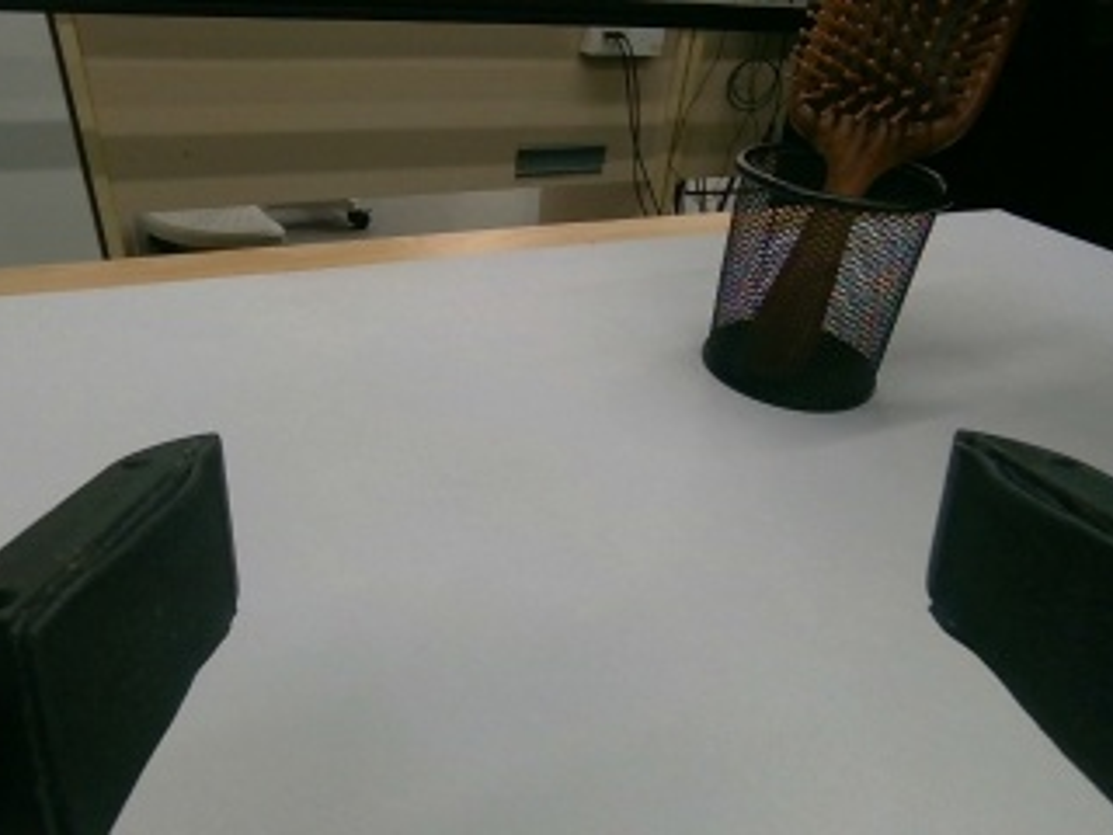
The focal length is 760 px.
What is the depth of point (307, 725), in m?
0.192
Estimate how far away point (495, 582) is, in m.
0.238
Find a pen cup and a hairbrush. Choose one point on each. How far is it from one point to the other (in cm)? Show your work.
Pen cup: at (822, 252), depth: about 30.5 cm
Hairbrush: at (899, 60), depth: about 31.2 cm
Gap across the image: about 8.9 cm
Depth gap = 31.2 - 30.5 = 0.7 cm
Straight-line distance = sqrt(gap across the image^2 + depth gap^2) = sqrt(8.9^2 + 0.7^2) = 8.9 cm
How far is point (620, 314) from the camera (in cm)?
41.3
